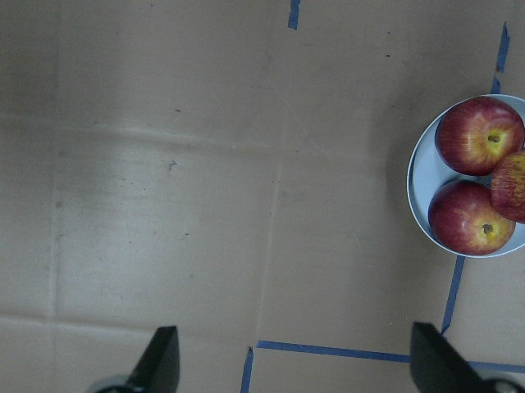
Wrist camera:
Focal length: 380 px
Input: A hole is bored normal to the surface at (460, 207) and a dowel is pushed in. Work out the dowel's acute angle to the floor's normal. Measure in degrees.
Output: Roughly 48°
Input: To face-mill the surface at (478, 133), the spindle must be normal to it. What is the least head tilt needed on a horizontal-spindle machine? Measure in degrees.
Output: Roughly 82°
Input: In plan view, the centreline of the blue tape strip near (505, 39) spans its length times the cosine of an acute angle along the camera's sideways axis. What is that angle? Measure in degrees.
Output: Roughly 83°
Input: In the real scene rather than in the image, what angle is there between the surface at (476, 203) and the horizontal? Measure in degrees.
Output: Roughly 32°
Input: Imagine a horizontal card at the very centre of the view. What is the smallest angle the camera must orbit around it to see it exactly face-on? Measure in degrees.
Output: Roughly 9°
